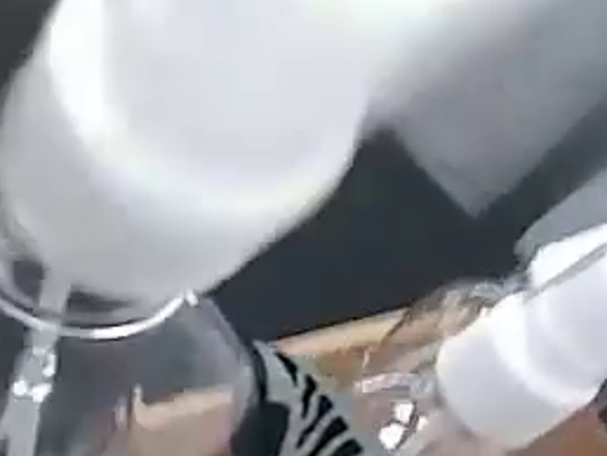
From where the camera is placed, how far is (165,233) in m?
0.082

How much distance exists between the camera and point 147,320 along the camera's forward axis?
10.4cm

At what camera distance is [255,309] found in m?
0.360

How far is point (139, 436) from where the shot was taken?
0.106 m

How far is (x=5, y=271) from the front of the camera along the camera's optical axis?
100mm

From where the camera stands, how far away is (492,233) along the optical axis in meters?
0.477

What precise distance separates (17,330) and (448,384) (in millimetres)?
119

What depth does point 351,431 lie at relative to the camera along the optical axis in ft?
0.369

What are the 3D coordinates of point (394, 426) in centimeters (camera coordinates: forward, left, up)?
(21.4, -1.7, -3.9)

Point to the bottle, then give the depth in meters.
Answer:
(81, 360), 0.101 meters

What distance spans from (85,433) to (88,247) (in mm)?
27

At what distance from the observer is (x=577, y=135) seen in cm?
67.5

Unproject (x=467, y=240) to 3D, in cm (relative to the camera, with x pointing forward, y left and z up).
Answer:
(46.2, -6.6, -0.5)
